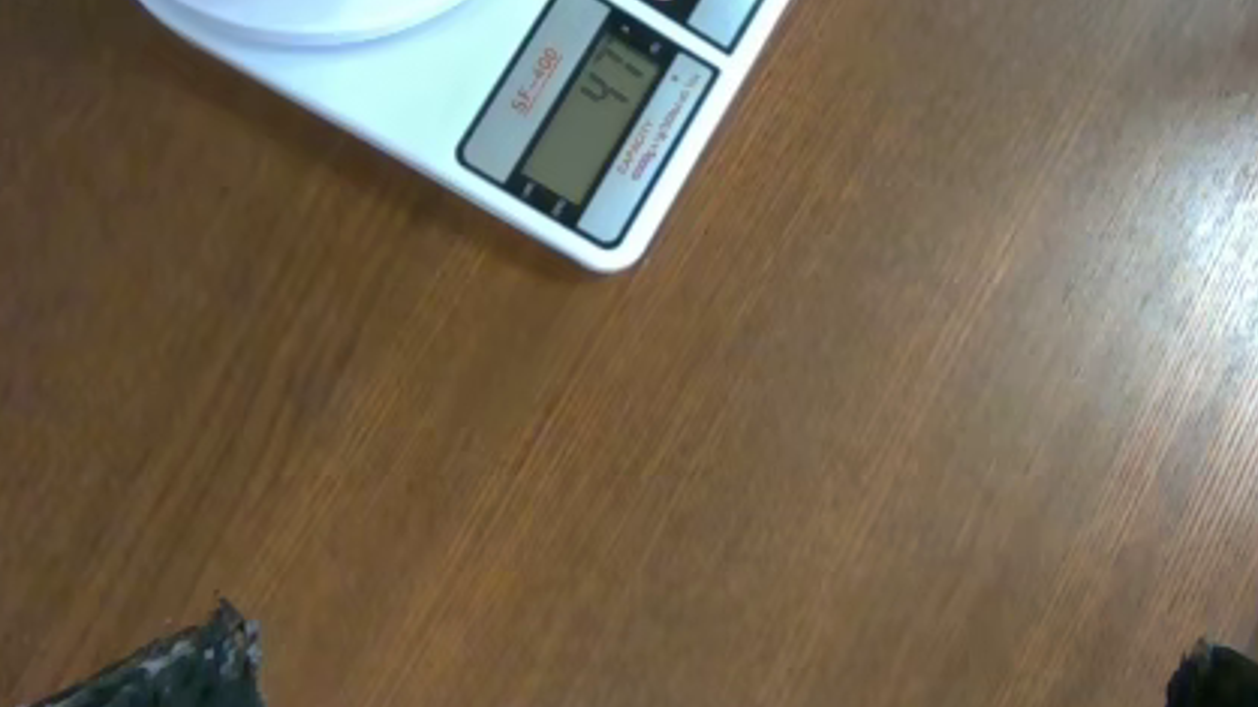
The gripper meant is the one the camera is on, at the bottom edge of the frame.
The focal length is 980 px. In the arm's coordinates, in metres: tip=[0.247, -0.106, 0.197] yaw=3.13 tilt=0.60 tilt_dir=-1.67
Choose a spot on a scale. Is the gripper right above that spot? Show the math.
Scale: pixel (528, 46)
Going straight down, the gripper lands at: (682, 551)
Gap right in the image ~ -0.050 m
Gap up in the image ~ 0.151 m
Image right, in the arm's axes = (cos(yaw), sin(yaw)) = (cos(3.13), sin(3.13)) = (-1.000, 0.012)
Image up, in the arm's axes = (-sin(yaw), cos(yaw)) = (-0.012, -1.000)
Move = gap right * image right + gap up * image up = -0.050 * (-1.000, 0.012) + 0.151 * (-0.012, -1.000) = (0.048, -0.152) m
Goal = tip + move = (0.247, -0.106) + (0.048, -0.152) = (0.295, -0.258) m
Length of the move = sqrt(0.048**2 + (-0.152)**2) = 0.159 m
Lined up (within 0.02 m)? 0.159 >= 0.02, so no
